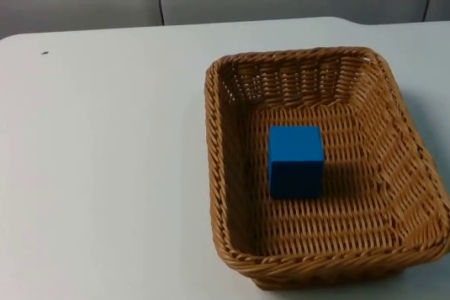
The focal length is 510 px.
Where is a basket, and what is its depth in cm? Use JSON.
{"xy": [336, 267], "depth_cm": 39.6}
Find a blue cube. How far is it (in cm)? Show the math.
Position in the image: (295, 160)
Edge pixels: (296, 125), (296, 198)
Size in pixels = 198 − 125 = 73 px
Real size ≈ 7.2 cm
Depth = focal length × real size / size in pixels = 510 × 7.2 / 73 = 50.3 cm
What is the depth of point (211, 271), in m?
0.474
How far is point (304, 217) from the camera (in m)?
0.501
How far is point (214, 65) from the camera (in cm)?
57.2
